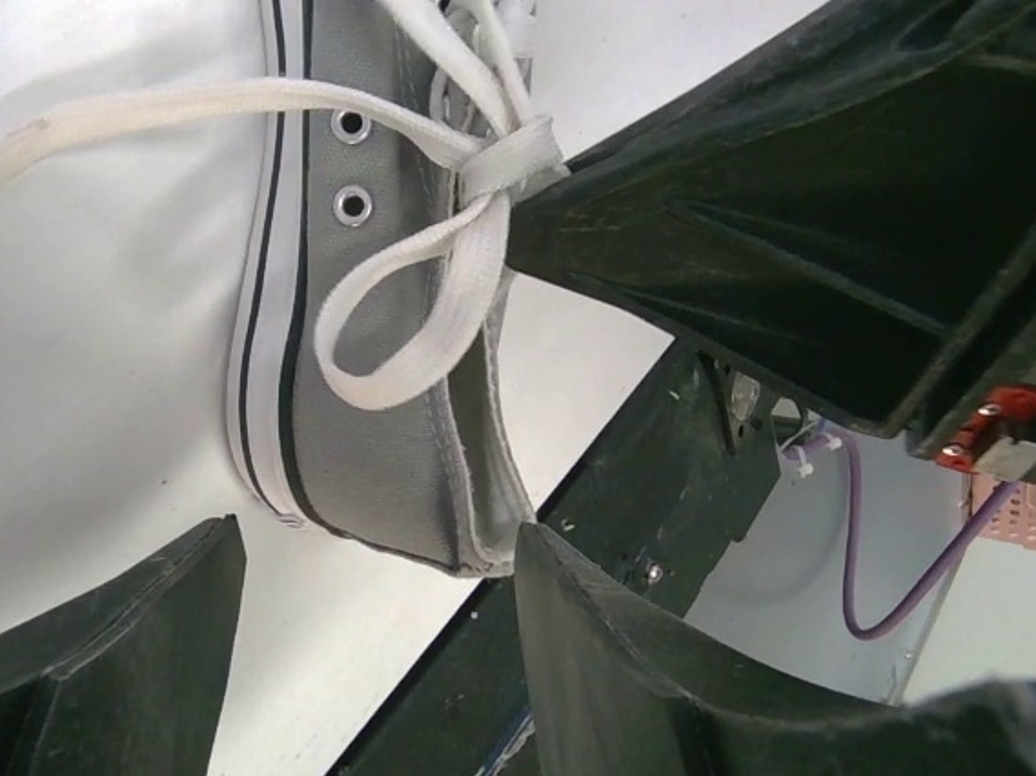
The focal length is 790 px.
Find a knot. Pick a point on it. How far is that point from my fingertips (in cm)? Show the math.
Where the fingertips would meet: pixel (380, 534), depth: about 14.9 cm
Knot: pixel (516, 164), depth: about 15.2 cm
Ahead = object depth - fingertip depth = 15.2 - 14.9 = 0.3 cm
Right of the fingertips: about 2.6 cm
Down from the fingertips: about -7.1 cm
Total distance = sqrt(ahead^2 + right^2 + down^2) = sqrt(0.3^2 + 2.6^2 + (-7.1)^2) = 7.6 cm
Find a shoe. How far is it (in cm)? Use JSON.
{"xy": [370, 195], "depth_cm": 17.1}
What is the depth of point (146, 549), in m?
0.197
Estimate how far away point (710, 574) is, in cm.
42.4
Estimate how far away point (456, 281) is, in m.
0.156
